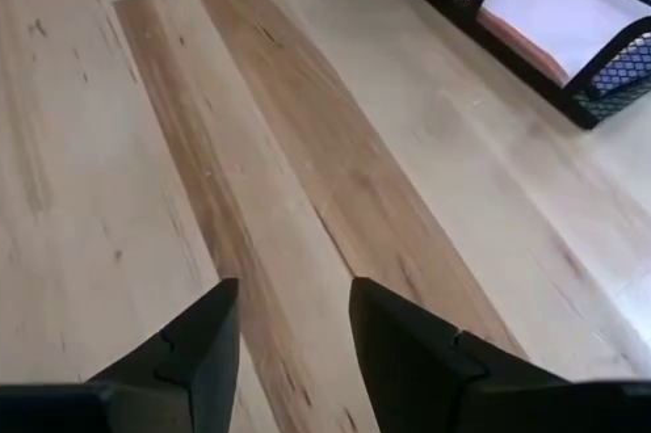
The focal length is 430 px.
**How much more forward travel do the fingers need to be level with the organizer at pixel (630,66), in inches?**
About 4.9 in, forward only.

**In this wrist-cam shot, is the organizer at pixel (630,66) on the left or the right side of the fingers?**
Right, that's it.

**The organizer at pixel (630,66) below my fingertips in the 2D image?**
No.

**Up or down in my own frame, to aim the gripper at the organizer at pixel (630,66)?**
The gripper should go up.

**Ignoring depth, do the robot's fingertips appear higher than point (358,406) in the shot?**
Yes.

